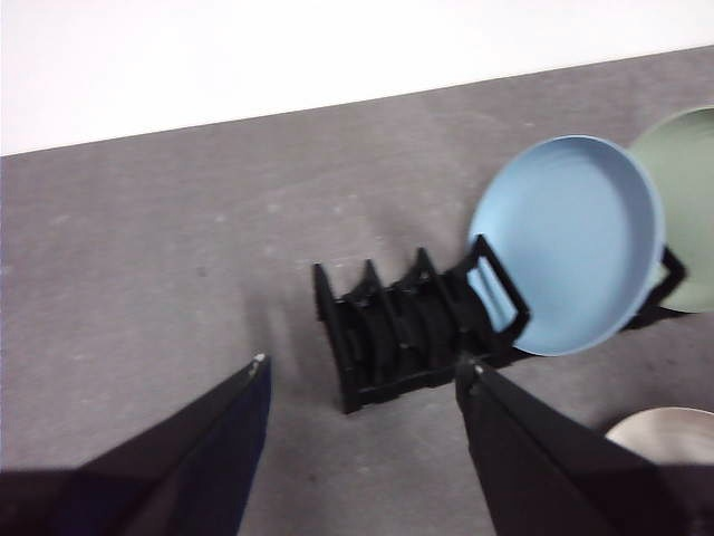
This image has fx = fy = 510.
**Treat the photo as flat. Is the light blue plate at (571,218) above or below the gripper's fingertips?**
above

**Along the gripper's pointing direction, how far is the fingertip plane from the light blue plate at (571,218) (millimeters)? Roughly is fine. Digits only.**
347

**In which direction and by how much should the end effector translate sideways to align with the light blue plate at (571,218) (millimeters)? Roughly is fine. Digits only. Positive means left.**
-193

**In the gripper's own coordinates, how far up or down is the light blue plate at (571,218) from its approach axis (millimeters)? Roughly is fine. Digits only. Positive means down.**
50

